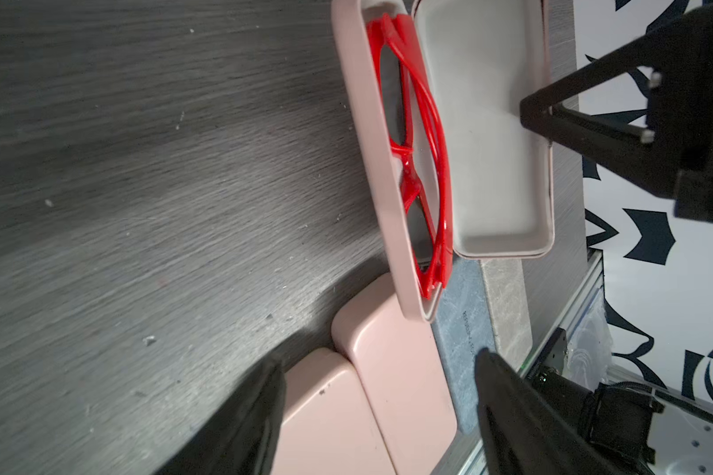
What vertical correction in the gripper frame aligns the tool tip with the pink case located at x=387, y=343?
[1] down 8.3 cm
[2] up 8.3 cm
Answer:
[1] down 8.3 cm
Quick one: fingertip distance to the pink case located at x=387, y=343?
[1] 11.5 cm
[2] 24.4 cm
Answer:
[1] 11.5 cm
